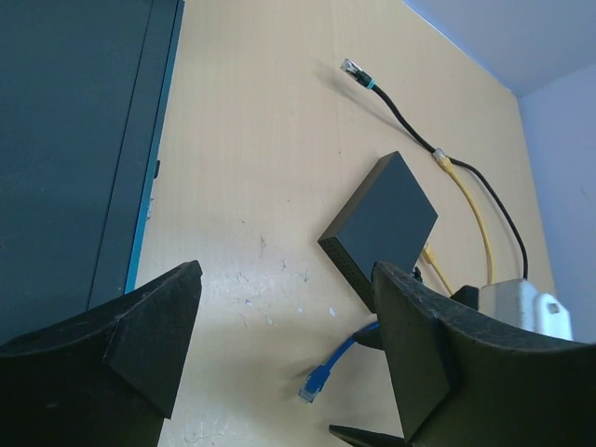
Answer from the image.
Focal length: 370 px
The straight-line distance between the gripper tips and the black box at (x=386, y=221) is 246 mm.
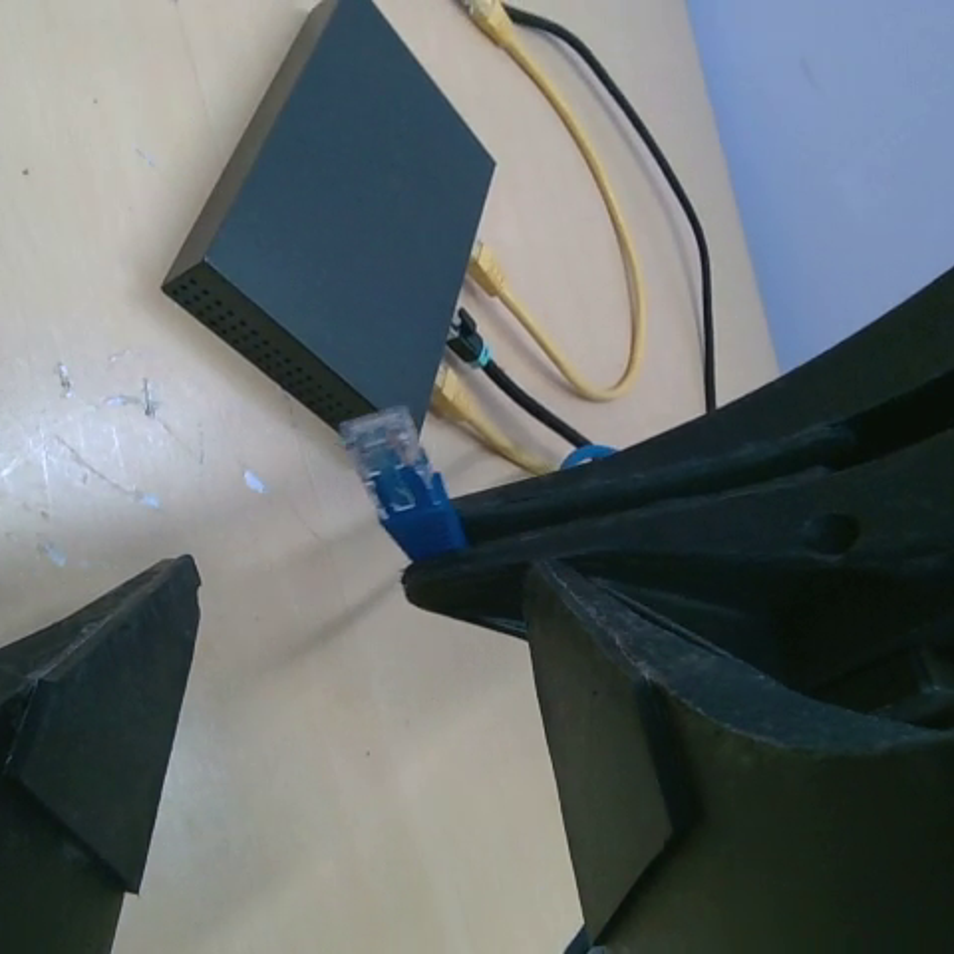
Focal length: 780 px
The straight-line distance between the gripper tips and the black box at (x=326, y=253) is 147 mm.
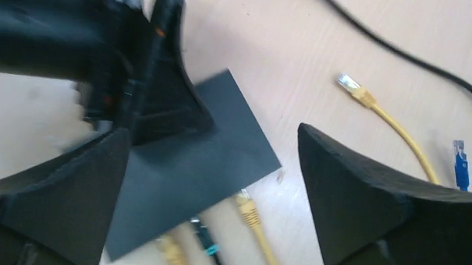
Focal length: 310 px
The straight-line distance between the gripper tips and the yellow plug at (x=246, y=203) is 152 mm.
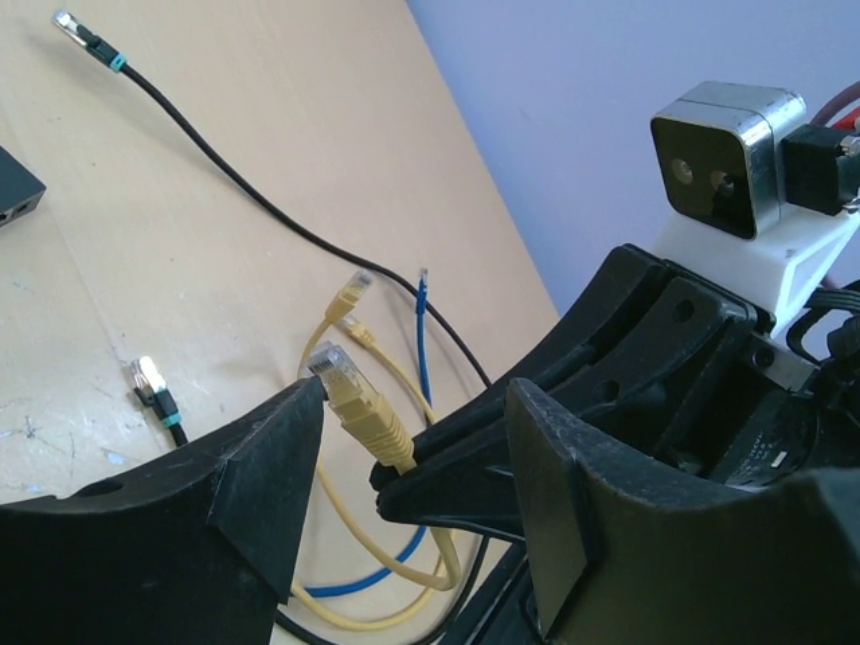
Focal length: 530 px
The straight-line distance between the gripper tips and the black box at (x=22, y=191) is 262 mm.
